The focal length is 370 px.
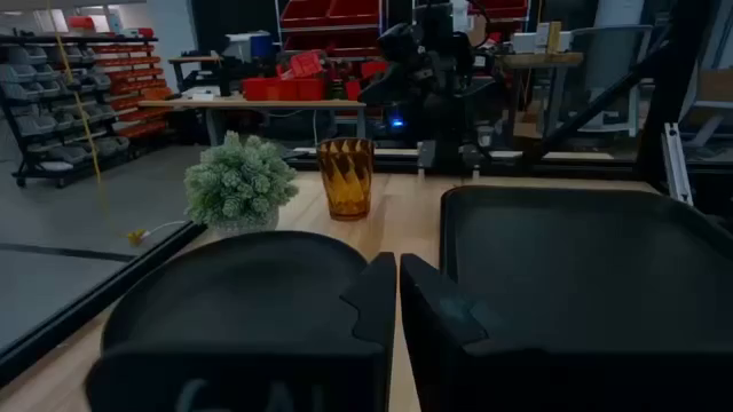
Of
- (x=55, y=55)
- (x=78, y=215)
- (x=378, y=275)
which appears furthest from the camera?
(x=55, y=55)

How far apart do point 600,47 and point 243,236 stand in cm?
248.1

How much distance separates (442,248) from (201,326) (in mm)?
281

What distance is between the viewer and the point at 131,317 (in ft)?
1.134

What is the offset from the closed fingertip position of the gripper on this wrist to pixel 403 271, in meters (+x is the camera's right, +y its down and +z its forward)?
(-0.001, -0.003, -0.013)

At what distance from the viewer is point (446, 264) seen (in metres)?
0.427

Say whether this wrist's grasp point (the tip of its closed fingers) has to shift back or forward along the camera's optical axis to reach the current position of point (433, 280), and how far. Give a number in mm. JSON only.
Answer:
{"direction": "back", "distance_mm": 24}

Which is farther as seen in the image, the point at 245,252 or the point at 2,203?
the point at 2,203

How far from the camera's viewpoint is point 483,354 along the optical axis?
5.5 cm

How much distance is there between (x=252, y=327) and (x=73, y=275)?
223.9 centimetres

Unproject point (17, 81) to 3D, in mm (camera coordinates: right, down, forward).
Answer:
(-2928, -1064, 3062)

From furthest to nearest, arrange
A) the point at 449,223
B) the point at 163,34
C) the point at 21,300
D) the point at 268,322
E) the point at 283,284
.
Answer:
the point at 163,34 → the point at 21,300 → the point at 449,223 → the point at 283,284 → the point at 268,322

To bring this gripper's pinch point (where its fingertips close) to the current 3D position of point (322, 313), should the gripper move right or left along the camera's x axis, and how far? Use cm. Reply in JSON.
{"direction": "left", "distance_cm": 5.7}

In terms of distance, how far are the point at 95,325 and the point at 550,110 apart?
7.300ft

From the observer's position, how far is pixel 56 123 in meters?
3.312

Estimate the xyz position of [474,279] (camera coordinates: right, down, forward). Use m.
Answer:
(0.119, 0.079, 0.418)

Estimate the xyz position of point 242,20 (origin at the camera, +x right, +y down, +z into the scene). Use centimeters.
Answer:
(-143.9, -214.7, 416.9)

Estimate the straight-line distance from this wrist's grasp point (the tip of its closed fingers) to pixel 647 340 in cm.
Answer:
33.3

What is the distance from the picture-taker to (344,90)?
7.334 ft

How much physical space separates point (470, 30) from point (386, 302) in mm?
689

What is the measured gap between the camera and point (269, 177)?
0.485 metres

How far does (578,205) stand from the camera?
1.918 ft

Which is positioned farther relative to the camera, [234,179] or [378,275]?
[234,179]

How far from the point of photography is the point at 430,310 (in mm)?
77

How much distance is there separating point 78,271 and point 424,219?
7.435 ft

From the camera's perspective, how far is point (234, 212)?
1.472 ft

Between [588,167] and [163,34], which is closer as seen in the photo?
[588,167]
